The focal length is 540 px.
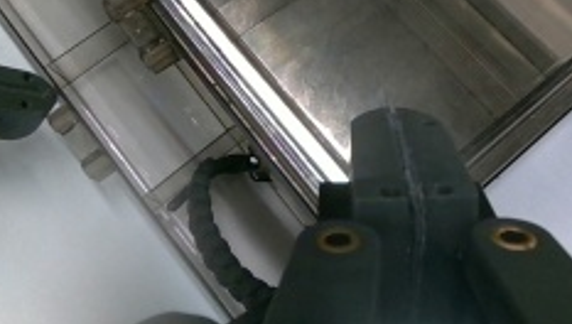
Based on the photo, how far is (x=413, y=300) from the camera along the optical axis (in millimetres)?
80

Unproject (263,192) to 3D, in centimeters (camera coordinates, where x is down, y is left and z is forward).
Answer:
(1.2, 0.8, 22.0)

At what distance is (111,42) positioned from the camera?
0.248 metres

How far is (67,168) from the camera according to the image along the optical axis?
23.4cm

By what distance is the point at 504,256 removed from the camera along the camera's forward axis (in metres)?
0.065

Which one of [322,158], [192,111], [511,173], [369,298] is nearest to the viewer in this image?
[369,298]

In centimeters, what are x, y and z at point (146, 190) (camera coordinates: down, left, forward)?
(1.1, 5.6, 22.7)

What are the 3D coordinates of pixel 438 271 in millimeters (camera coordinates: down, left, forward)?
(16, -23, 78)

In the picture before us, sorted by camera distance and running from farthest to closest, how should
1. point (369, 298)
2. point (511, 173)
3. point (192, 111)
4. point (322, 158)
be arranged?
point (192, 111) → point (511, 173) → point (322, 158) → point (369, 298)

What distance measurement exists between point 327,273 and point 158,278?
0.163 metres

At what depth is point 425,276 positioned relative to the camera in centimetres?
7.9

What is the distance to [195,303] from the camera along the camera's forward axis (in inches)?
8.36

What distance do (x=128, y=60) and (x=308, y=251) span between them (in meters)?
0.198

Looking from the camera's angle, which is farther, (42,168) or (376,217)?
(42,168)

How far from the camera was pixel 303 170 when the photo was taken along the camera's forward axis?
0.101m

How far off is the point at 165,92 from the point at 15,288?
0.096 m

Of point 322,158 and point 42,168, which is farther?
point 42,168

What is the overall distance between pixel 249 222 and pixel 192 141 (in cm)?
4.3

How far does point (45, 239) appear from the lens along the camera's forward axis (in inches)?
8.91

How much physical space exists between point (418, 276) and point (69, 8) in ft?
0.762

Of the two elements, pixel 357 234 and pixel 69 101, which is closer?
pixel 357 234

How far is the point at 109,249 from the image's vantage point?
0.222 metres
